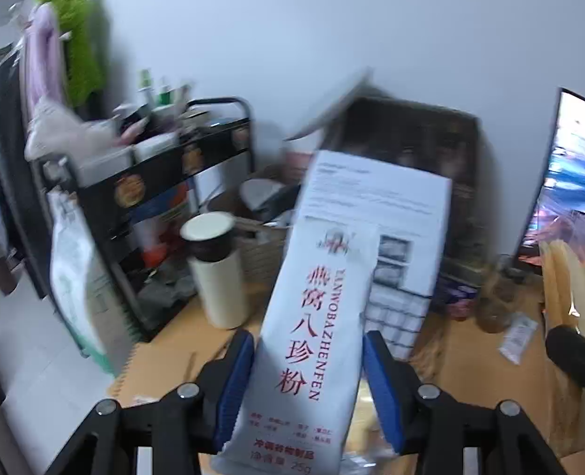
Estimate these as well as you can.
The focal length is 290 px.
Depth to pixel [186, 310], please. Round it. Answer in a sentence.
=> The camera is separated from pixel [186, 310] by 0.48 m.
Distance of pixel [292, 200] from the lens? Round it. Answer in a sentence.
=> Pixel [292, 200] is at a depth of 0.46 m.
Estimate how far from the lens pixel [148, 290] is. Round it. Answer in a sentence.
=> Seen from the camera, pixel [148, 290] lies at a depth of 0.56 m.
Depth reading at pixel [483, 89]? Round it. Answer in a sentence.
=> Measured from the camera, pixel [483, 89] is 0.41 m away.
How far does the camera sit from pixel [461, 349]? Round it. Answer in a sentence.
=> The photo places pixel [461, 349] at a depth of 0.38 m.
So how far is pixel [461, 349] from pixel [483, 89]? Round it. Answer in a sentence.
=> Taking depth into account, pixel [461, 349] and pixel [483, 89] are 0.48 m apart.
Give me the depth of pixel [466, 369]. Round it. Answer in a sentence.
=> Pixel [466, 369] sits 0.35 m from the camera.
